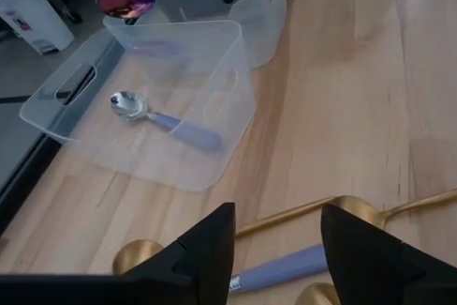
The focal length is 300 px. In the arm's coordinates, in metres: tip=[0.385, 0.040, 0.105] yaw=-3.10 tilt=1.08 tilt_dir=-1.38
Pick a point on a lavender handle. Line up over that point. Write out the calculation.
Lavender handle: at (302, 264)
Spot straight below the gripper: (318, 302)
Offset right in the image ≈ -0.008 m
Offset up in the image ≈ 0.026 m
Image right, in the arm's axes = (cos(yaw), sin(yaw)) = (cos(-3.10), sin(-3.10)) = (-0.999, -0.042)
Image up, in the arm's axes = (-sin(yaw), cos(yaw)) = (0.042, -0.999)
Move = offset right × image right + offset up × image up = -0.008 × (-0.999, -0.042) + 0.026 × (0.042, -0.999) = (0.009, -0.026) m
Target = tip + move = (0.385, 0.040) + (0.009, -0.026) = (0.394, 0.014) m
Length of the move = √(0.009² + (-0.026)²) = 0.028 m
Lined up before the move (within 0.02 m)? 0.028 ≥ 0.02, so no
